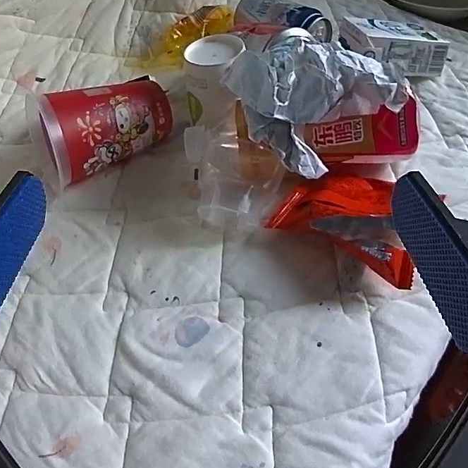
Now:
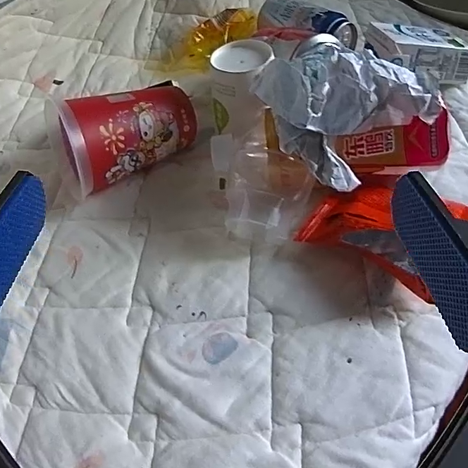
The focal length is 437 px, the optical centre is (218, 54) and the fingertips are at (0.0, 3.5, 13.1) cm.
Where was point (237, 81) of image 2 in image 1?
[209, 73]
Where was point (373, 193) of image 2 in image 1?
[342, 181]
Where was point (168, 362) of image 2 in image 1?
[142, 346]
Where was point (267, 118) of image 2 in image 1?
[237, 109]
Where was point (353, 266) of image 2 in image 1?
[323, 251]
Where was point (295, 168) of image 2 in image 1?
[265, 157]
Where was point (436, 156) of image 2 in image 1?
[405, 145]
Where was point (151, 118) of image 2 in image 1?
[127, 110]
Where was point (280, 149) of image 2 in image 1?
[249, 137]
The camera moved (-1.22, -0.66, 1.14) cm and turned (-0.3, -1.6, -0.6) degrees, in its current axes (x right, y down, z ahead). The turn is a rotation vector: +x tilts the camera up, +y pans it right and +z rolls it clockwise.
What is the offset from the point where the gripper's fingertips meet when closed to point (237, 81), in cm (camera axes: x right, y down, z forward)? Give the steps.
Match in image 1: (209, 73)
Lens distortion: small
With the camera's turn undone = (209, 73) rotated by (0.3, 1.6, 0.6) degrees = (221, 71)
Shift in x = 221 - 237 = -16 px
Pixels from centre = 221 - 218 = 3 px
Depth = (focal length * move right - pixels from centre * move ahead) / shift = (437 * (-1.22) - 3 * 1.14) / (-16) = (-533.14 - 3.42) / (-16) = -536.56 / (-16) = 33.5 cm
Right of the camera = (x - centre x) * depth / focal length = (237 - 218) * 33.5 / 437 = 1.5 cm
Down from the camera = (y - centre y) * depth / focal length = (81 - 54) * 33.5 / 437 = 2.1 cm
From the fingertips = (right, down, depth) - fingertips = (1.5, 2.1, 33.5) - (0.0, 3.5, 13.1) = (1.5, -1.4, 20.4) cm
Is that point where the fingertips would close? no
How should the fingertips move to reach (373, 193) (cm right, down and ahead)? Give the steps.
Match in image 1: (342, 181)
Lens distortion: too large to triangulate
Depth ≈ 28.9 cm
Right of the camera ≈ 11.2 cm
Down from the camera ≈ 10.0 cm
From the fingertips = (right, down, depth) - fingertips = (11.2, 10.0, 28.9) - (0.0, 3.5, 13.1) = (11.2, 6.5, 15.8) cm
Is that point where the fingertips would close? no
